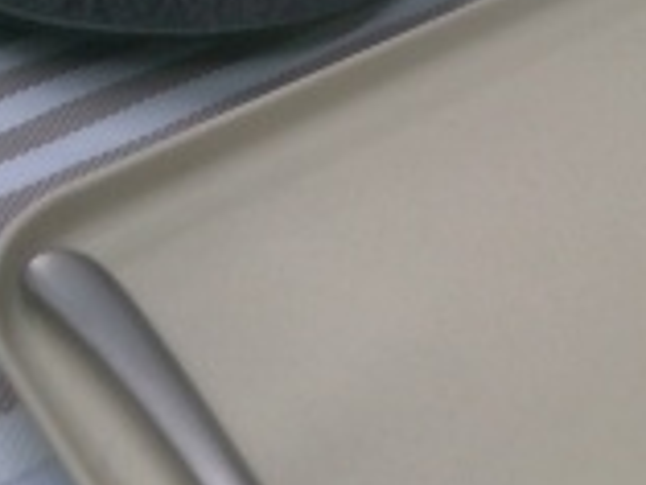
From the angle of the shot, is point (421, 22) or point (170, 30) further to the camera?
point (421, 22)

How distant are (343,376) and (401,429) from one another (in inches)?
0.67

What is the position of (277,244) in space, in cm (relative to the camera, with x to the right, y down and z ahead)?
(-1.1, 0.1, 21.7)

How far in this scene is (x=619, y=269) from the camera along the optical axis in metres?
0.225

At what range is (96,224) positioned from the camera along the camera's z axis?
0.211 m

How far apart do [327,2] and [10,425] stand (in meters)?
0.146

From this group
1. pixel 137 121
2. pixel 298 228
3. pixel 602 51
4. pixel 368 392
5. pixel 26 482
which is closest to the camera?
pixel 26 482

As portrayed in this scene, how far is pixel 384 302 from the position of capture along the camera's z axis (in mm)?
210

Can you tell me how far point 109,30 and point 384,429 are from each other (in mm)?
125

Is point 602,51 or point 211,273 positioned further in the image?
point 602,51

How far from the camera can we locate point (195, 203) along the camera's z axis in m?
0.221

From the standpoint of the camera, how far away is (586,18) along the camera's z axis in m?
0.289

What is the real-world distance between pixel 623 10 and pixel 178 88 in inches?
5.66

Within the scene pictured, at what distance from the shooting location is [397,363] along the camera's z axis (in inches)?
7.86

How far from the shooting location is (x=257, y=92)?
0.255 meters

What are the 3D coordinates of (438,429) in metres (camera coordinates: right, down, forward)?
(0.024, 0.040, 0.191)

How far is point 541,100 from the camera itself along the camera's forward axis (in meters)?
0.262

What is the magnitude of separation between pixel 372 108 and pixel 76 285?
3.85 inches

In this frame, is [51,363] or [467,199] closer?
[51,363]

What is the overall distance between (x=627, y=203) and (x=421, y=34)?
72 millimetres

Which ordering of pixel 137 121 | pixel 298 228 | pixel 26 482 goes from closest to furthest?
1. pixel 26 482
2. pixel 298 228
3. pixel 137 121

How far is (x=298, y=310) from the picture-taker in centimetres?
20.5

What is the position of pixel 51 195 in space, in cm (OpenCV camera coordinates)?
(-6.3, -1.1, 20.2)
